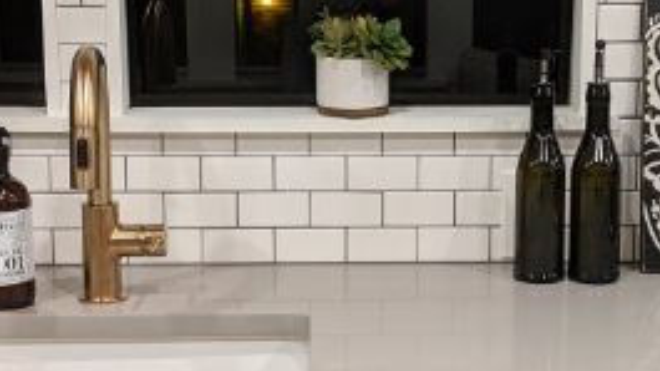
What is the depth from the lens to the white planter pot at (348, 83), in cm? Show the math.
Opposite edges: (314, 86), (390, 86)
Real span parallel to the image plane ≈ 12.0 cm
Span in the image = 390 − 314 = 76 px
Focal length ≈ 1390 px
Depth = focal length × real span / span in the image = 1390 × 12.0 / 76 = 219.5 cm
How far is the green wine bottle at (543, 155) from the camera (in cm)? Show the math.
Opposite edges: (544, 56), (539, 285)
Real span parallel to the image plane ≈ 35.2 cm
Span in the image = √((544 − 539)² + (285 − 56)²) = 229 px
Depth = focal length × real span / span in the image = 1390 × 35.2 / 229 = 213.7 cm
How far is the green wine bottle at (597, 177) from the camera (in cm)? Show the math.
Opposite edges: (595, 42), (595, 284)
Real span parallel to the image plane ≈ 37.2 cm
Span in the image = 284 − 42 = 242 px
Depth = focal length × real span / span in the image = 1390 × 37.2 / 242 = 213.7 cm
